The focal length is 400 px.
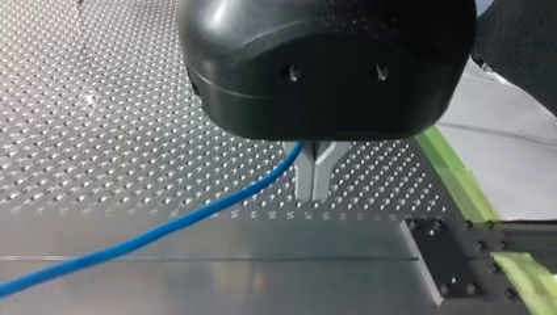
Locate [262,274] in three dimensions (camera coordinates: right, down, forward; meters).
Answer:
(-0.019, 0.095, 0.363)

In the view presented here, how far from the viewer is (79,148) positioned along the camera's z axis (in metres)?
0.441

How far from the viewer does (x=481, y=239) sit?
452 mm

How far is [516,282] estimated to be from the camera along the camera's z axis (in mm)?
409

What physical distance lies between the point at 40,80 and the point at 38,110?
0.230 feet

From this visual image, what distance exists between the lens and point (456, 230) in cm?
45.5

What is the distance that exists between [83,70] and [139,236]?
0.320 meters

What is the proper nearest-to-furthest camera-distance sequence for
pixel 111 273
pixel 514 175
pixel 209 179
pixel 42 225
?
pixel 111 273 → pixel 42 225 → pixel 209 179 → pixel 514 175

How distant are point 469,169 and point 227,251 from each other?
14.41 inches

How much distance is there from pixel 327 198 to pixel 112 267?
0.233m

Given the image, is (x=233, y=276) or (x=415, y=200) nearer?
(x=233, y=276)

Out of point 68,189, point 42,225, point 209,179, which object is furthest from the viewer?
point 209,179

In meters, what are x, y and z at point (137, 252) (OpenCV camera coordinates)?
(-0.130, 0.074, 0.357)

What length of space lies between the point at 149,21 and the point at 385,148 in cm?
47.7

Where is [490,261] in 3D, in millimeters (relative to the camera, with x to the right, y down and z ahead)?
(222, 98, 428)

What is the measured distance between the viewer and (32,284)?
0.311 meters

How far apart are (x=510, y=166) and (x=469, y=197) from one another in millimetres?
128

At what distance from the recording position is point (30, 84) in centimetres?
51.2

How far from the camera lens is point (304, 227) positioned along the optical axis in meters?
0.415

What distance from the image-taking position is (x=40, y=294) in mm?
312

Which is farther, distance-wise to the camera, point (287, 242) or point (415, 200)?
point (415, 200)

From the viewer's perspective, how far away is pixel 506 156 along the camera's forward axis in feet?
1.978

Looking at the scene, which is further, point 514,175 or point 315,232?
point 514,175
